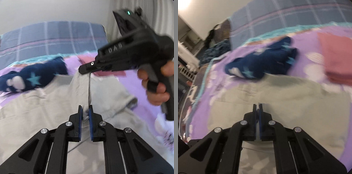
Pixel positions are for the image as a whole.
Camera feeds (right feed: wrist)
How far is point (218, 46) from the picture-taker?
34.41 inches

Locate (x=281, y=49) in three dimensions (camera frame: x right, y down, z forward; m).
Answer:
(0.057, -0.125, 0.260)

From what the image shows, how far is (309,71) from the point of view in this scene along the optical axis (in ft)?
0.76

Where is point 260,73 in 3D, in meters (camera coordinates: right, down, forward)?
(-0.013, -0.042, 0.265)

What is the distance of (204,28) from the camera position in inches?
37.71

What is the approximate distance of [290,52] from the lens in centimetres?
30.2

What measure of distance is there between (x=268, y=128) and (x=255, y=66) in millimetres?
215

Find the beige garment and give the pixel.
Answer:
[284,96]

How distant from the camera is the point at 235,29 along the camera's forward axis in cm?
71.5

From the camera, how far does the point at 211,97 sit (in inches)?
19.18

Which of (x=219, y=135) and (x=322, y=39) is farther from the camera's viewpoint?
(x=322, y=39)

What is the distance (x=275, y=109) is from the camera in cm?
22.5

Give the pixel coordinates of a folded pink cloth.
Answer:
(342, 58)

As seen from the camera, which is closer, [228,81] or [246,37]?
[228,81]

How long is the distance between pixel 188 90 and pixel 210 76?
163.36 inches

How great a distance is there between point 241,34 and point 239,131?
88.2 centimetres

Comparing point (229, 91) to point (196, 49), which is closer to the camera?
point (229, 91)

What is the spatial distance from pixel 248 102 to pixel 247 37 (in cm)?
68.4

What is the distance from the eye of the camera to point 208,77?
2.000 feet
